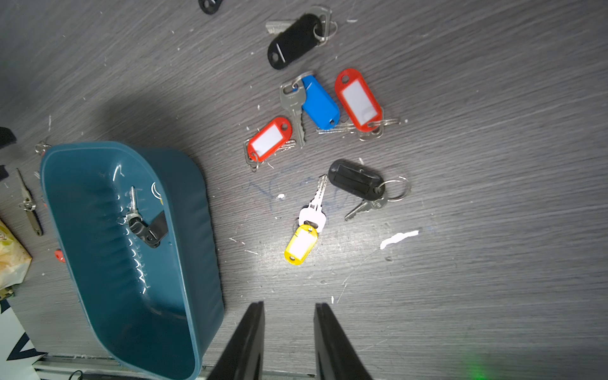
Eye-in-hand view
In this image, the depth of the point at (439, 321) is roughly 19.5 cm.
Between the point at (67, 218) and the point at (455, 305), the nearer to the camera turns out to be the point at (455, 305).
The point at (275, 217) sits 22.3 cm from the camera.
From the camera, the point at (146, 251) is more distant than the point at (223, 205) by 4.2 cm.
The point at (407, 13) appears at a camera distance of 14.8 cm.
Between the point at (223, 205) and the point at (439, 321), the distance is 23.9 cm.
